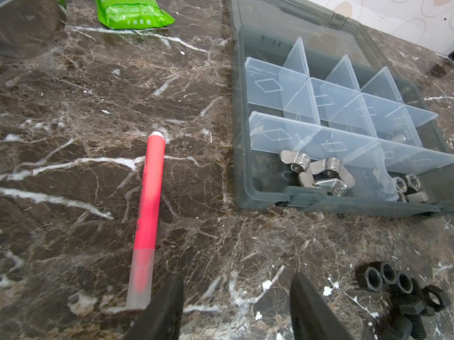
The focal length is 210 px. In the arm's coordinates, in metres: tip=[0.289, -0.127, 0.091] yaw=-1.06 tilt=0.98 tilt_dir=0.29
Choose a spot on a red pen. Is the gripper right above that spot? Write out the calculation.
Red pen: at (144, 246)
Spot straight below the gripper: (201, 286)
Gap right in the picture ≈ -0.047 m
Gap up in the picture ≈ 0.024 m
Picture right, in the arm's axes = (cos(yaw), sin(yaw)) = (cos(-1.06), sin(-1.06)) = (0.489, -0.872)
Picture up, in the arm's axes = (-sin(yaw), cos(yaw)) = (0.872, 0.489)
Move = gap right × picture right + gap up × picture up = -0.047 × (0.489, -0.872) + 0.024 × (0.872, 0.489) = (-0.002, 0.053) m
Goal = tip + move = (0.289, -0.127) + (-0.002, 0.053) = (0.287, -0.074) m
Distance to move = √((-0.002)² + 0.053²) = 0.053 m
Lined up (within 0.02 m)? 0.053 ≥ 0.02, so no
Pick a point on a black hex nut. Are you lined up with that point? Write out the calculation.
Black hex nut: at (438, 292)
Spot straight below the gripper: (201, 286)
Gap right in the picture ≈ 0.246 m
Gap up in the picture ≈ -0.008 m
Picture right, in the arm's axes = (cos(yaw), sin(yaw)) = (cos(-1.06), sin(-1.06)) = (0.489, -0.872)
Picture up, in the arm's axes = (-sin(yaw), cos(yaw)) = (0.872, 0.489)
Move = gap right × picture right + gap up × picture up = 0.246 × (0.489, -0.872) + (-0.008) × (0.872, 0.489) = (0.113, -0.218) m
Goal = tip + move = (0.289, -0.127) + (0.113, -0.218) = (0.402, -0.345) m
Distance to move = √(0.113² + (-0.218)²) = 0.246 m
Lined up (within 0.02 m)? 0.246 ≥ 0.02, so no
